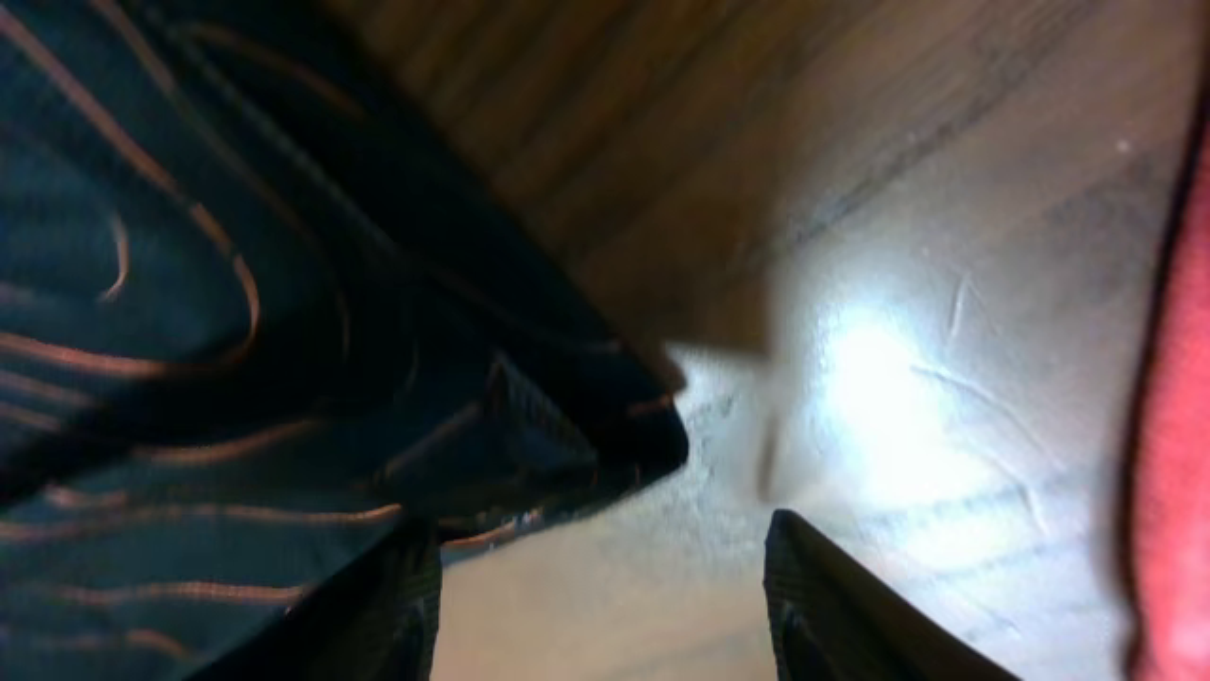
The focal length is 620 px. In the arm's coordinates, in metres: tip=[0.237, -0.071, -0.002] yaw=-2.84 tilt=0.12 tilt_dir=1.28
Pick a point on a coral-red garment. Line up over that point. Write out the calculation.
Coral-red garment: pixel (1175, 445)
Going straight down, the gripper lands at: (603, 505)
Offset right in the image: about 0.078 m
Offset up in the image: about 0.023 m
Image right, in the arm's axes = (cos(yaw), sin(yaw)) = (cos(-2.84), sin(-2.84)) = (-0.955, -0.297)
Image up, in the arm's axes = (-sin(yaw), cos(yaw)) = (0.297, -0.955)
Move = offset right * image right + offset up * image up = 0.078 * (-0.955, -0.297) + 0.023 * (0.297, -0.955) = (-0.068, -0.045) m
Target = tip + move = (0.237, -0.071) + (-0.068, -0.045) = (0.169, -0.116) m
Distance to move = sqrt((-0.068)^2 + (-0.045)^2) = 0.082 m
Already lined up (within 0.02 m)? 0.082 >= 0.02, so no
